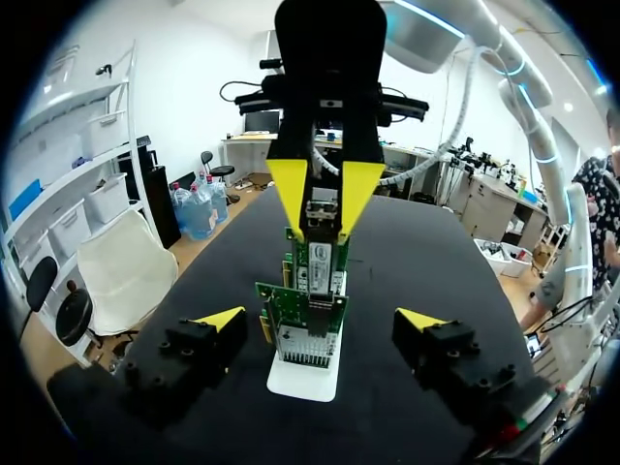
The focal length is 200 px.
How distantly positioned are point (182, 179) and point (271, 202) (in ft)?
6.601

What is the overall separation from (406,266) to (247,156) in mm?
3356

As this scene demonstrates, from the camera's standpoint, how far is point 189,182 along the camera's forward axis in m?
2.001

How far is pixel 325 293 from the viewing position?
12.5 cm

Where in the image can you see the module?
(323, 218)

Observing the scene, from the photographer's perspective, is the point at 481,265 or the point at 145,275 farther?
the point at 145,275

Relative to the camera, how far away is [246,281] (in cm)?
33.0

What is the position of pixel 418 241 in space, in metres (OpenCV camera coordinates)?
(0.248, 0.012, 0.464)

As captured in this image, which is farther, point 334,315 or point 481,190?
point 481,190

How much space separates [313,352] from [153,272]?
3.306 feet

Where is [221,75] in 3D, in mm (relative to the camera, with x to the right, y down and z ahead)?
(-1317, -2176, 1848)

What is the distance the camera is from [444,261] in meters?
0.404

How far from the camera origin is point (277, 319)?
150 millimetres

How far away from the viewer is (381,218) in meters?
0.551

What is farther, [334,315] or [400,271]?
[400,271]

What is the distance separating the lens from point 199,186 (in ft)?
5.463

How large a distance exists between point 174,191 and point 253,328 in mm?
1915

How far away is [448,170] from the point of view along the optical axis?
215.6 centimetres
